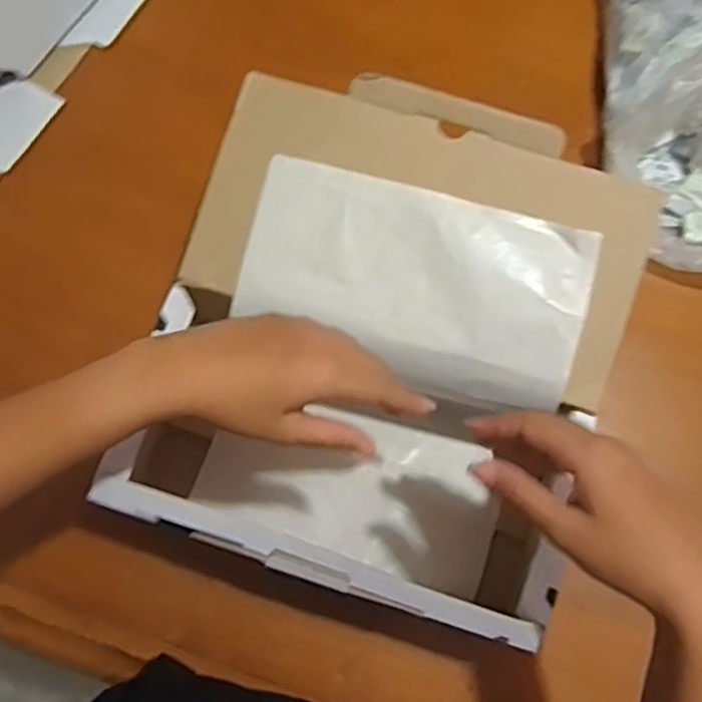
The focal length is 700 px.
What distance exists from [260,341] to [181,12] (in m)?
0.41

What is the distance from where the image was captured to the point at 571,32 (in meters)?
0.63

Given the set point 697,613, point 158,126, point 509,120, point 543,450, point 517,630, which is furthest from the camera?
point 158,126

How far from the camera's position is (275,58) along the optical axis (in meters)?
0.62

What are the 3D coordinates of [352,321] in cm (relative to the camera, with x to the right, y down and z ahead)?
(0.1, -1.9, 43.8)

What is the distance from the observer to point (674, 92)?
19.72 inches

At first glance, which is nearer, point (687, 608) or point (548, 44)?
point (687, 608)

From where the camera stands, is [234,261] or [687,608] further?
[234,261]

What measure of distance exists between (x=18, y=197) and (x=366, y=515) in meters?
0.38

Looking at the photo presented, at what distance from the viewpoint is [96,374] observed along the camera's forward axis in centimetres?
33.9

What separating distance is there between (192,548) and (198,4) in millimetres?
465

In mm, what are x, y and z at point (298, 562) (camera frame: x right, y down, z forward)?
(-31, 123, 407)

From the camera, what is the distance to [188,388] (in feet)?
1.11

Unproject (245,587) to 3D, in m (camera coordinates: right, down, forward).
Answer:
(-0.074, 0.165, 0.488)

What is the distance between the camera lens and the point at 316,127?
44.4 centimetres

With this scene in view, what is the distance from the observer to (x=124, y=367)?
339 mm

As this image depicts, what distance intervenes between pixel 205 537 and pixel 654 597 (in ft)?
0.80

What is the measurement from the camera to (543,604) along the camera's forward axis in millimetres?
400

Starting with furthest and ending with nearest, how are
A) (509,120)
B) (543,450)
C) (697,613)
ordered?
1. (509,120)
2. (543,450)
3. (697,613)

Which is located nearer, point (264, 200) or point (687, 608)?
point (687, 608)

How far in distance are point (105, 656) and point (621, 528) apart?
0.37 m

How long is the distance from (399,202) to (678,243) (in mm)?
251

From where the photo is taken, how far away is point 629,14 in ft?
1.88
